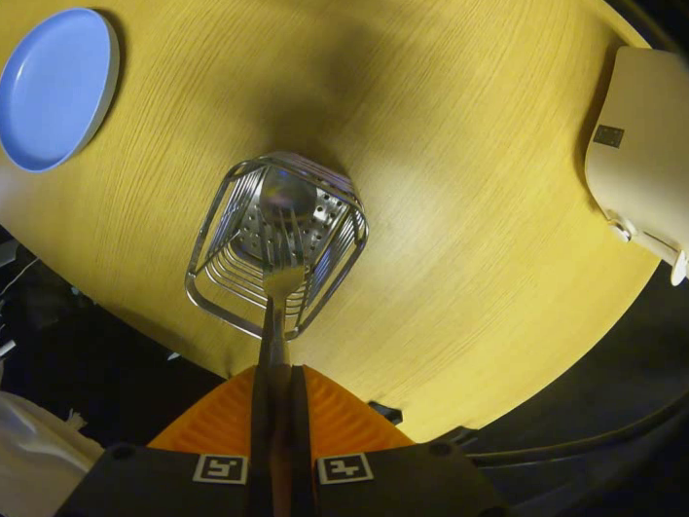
Need depth of the table at <450, 137> from the camera. [metres] Answer in a sentence.
It's 0.219 meters away.
Find which of pixel <363, 455> and pixel <169, 73> lies farther from the camera. Answer in a sentence.
Pixel <169, 73> is deeper.
distance from camera to the blue plate at <57, 91>, in metres? Tell me briefly.
Estimated at 0.175 meters.
How far is pixel <458, 90> from me, looking through this camera, in metres? Tell me briefly.
About 0.202 meters.
Please give distance of the blue plate at <57, 91> from the table at <450, 137>. [metres] Tell me briefly.
Straight line: 0.374 meters.
